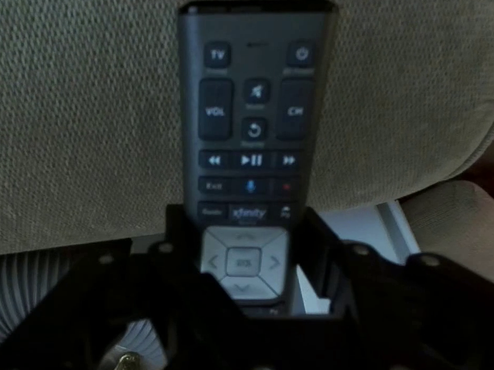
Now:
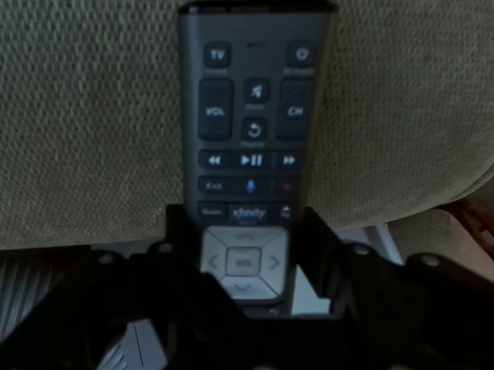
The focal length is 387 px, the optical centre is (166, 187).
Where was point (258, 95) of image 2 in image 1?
moved
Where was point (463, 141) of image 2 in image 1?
[443, 130]
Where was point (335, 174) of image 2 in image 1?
[336, 166]
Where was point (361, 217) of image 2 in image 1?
[366, 198]
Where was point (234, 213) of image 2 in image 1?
moved
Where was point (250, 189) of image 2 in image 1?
moved
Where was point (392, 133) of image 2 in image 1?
[379, 130]
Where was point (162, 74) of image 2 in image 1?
hidden
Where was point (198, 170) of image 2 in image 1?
moved
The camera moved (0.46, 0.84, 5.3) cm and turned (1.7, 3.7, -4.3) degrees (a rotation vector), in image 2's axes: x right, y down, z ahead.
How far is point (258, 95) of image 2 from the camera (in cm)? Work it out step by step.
In image 1: it moved, so can't triangulate
Estimated depth ≈ 12.4 cm
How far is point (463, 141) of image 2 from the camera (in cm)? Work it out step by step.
In image 1: (443, 130)
Lens distortion: small
With the camera's turn undone = (443, 130) rotated by (-1.7, -3.7, 4.3) degrees = (409, 163)
Disparity in x = 409 - 463 = -54 px
Pixels from centre = 409 - 166 = 243 px
Depth = (focal length * move right - pixels from centre * move ahead) / disparity = (387 * 0.46 - 243 * 5.3) / (-54) = (178.02 - 1287.9) / (-54) = -1109.88 / (-54) = 20.6 cm
